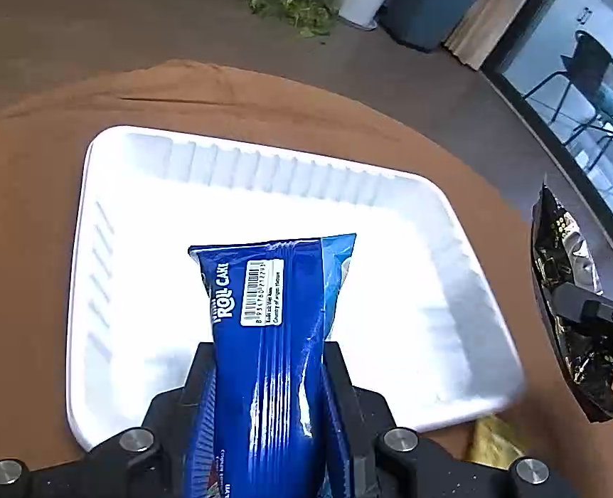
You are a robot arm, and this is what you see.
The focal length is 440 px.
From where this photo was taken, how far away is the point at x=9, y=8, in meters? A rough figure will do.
Approximately 1.10m

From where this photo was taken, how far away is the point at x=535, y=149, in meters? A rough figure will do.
Approximately 2.39m

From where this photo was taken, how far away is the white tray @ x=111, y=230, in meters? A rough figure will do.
Approximately 0.26m

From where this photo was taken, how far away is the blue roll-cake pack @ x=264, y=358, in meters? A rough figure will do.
Approximately 0.11m

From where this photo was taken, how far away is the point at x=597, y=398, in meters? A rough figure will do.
Approximately 0.22m

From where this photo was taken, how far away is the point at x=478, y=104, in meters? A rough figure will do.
Approximately 2.28m

